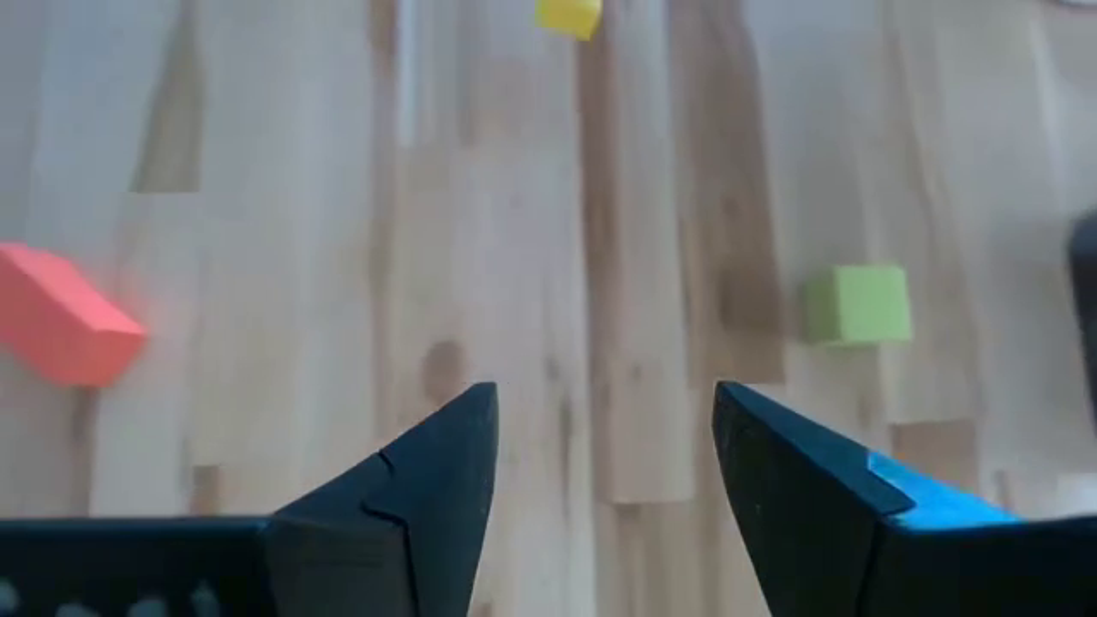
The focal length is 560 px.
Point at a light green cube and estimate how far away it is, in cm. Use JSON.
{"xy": [859, 304], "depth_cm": 22.3}
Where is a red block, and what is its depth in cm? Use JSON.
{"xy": [65, 317], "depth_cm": 22.3}
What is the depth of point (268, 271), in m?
0.26
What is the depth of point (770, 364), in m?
0.25
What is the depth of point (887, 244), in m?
0.26
